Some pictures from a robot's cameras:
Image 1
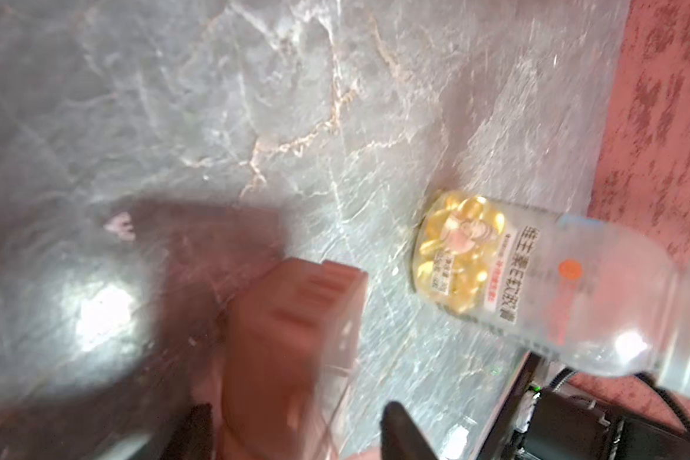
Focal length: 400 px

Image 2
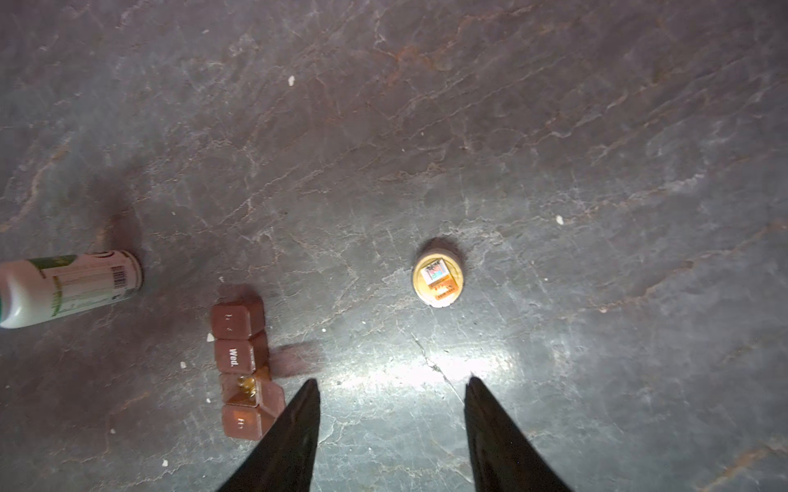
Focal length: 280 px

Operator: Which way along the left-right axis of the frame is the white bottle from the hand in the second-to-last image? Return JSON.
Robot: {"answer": "right"}
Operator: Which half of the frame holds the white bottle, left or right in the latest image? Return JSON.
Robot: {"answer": "left"}
